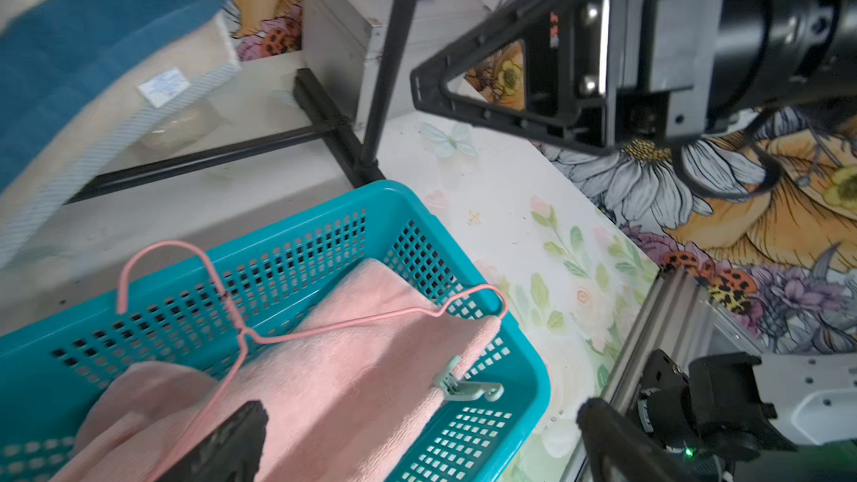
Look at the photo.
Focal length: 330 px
(1) Along the gripper's pointing direction, how far is the fingertip plane from the teal basket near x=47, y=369? (Unit: inches) Roughly is fine. Leave out the unit.
Solution: 4
(2) My camera shows the white care label; should I move up or down in this frame to point straight at it?
Solution: up
(3) Measure the gap from the fingertips to the pink towel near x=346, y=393. (Unit: inches) Roughly is fine. Leave out the unit.
Solution: 9
(4) How far do I need to slide sideways to line up with the white care label? (Unit: inches) Roughly is fine. Leave out the unit. Positive means left.
Solution: +9
(5) Does the teal basket lie left or right of the jaws?
Solution: left
(6) How far is the white care label from where the picture was taken? (Unit: inches) Roughly is fine. Leave out the unit.
Solution: 11
